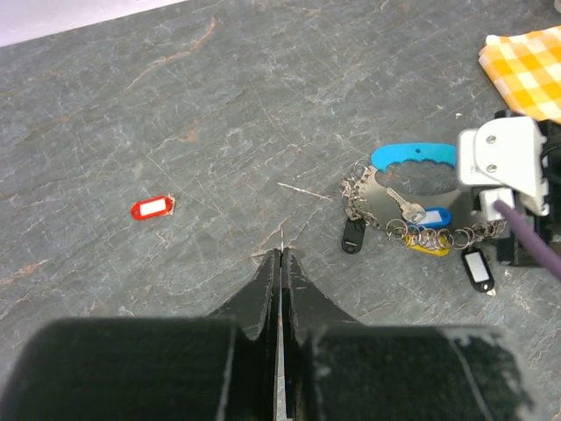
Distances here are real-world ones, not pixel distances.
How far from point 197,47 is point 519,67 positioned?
0.452 m

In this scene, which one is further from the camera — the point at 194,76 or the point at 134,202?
the point at 194,76

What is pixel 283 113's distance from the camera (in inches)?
17.88

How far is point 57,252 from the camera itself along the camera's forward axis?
0.389 m

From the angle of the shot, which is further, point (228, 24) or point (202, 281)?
point (228, 24)

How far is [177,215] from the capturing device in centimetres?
40.2

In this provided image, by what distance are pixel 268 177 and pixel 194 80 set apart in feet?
0.630

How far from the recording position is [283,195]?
1.336 feet

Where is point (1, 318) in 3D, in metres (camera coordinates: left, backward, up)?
(0.303, -0.362, -0.114)

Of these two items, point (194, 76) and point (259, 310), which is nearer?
point (259, 310)

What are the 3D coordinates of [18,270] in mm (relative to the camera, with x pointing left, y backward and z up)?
(300, -382, -66)

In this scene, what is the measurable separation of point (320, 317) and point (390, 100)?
0.436 metres

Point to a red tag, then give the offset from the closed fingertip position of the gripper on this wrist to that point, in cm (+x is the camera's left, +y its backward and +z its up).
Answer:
(152, 209), offset (15.5, -25.2, 2.2)

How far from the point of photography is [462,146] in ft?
0.759

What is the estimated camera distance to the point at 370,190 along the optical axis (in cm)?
40.5

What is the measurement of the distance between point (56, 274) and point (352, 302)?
327 mm

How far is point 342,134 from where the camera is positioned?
438 mm

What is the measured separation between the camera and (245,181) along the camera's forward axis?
41.6 cm
